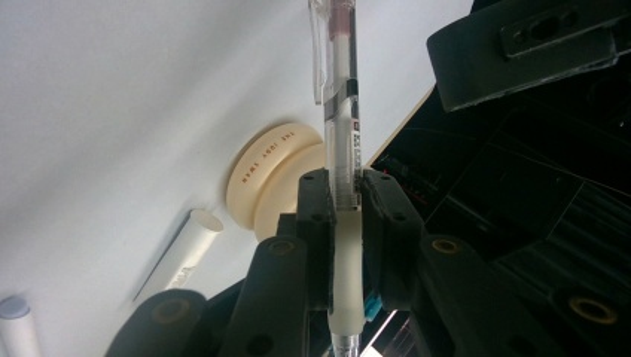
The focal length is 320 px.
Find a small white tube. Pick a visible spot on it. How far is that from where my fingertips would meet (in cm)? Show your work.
Where the fingertips would meet: pixel (340, 196), depth: about 11.2 cm
Small white tube: pixel (177, 264), depth: about 23.3 cm
Forward = object depth - fingertip depth = 23.3 - 11.2 = 12.1 cm
Right of the fingertips: about -10.8 cm
Down from the fingertips: about 5.6 cm
Distance = sqrt(forward^2 + right^2 + down^2) = sqrt(12.1^2 + (-10.8)^2 + 5.6^2) = 17.2 cm
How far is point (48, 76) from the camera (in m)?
0.122
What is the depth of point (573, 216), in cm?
139.4
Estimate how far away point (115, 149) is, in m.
0.162
